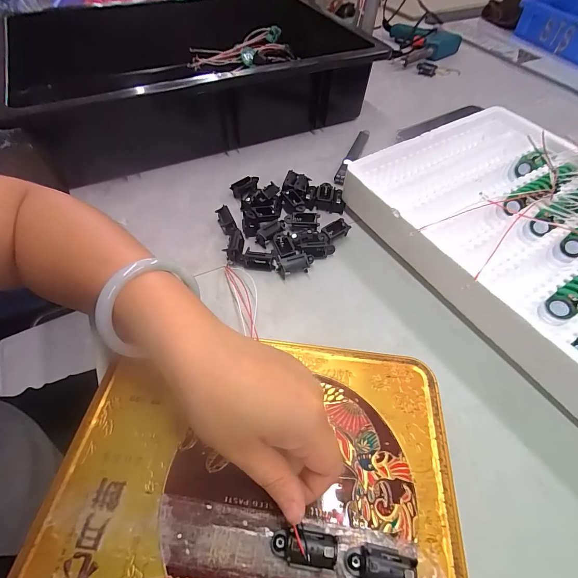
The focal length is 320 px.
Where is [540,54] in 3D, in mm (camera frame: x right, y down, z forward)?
(497, -463, 640)

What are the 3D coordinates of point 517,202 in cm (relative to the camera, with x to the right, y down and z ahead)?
(23.3, -8.8, 33.0)

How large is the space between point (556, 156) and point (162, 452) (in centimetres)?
47.4

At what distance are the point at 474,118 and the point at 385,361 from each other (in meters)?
0.334

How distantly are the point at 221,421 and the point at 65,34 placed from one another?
0.646 m

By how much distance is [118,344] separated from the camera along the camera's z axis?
20.3 cm

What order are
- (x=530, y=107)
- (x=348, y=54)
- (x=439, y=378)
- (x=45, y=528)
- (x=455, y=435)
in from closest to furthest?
(x=45, y=528)
(x=455, y=435)
(x=439, y=378)
(x=348, y=54)
(x=530, y=107)

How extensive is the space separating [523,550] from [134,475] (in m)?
0.237

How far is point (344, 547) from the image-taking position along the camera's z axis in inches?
6.91

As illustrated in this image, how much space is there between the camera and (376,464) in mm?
202

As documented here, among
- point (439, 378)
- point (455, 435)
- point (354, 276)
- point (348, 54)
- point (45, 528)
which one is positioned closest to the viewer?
point (45, 528)

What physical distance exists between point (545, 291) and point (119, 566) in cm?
34.0

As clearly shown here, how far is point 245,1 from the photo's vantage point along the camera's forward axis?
1.767 ft

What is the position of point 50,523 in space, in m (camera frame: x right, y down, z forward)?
(-0.133, 0.130, 0.180)

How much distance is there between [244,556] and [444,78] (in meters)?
0.715

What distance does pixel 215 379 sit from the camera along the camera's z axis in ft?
0.523

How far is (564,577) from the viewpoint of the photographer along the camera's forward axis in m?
0.185

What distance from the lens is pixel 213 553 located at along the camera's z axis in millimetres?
174

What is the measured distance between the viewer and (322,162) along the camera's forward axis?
0.426 m

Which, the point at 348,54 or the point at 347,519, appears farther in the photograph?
the point at 348,54

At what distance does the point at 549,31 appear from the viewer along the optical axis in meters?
0.644

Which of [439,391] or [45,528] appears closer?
[45,528]
